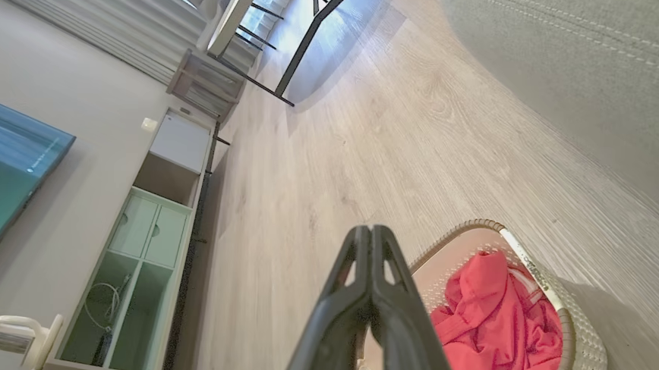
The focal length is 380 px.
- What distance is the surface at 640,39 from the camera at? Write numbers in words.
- Eighteen centimetres.
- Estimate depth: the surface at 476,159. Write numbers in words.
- Seventy centimetres.
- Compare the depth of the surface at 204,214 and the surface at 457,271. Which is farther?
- The surface at 204,214.
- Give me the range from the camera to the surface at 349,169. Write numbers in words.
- One hundred fifteen centimetres.
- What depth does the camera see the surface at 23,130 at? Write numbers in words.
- Two hundred seventy centimetres.
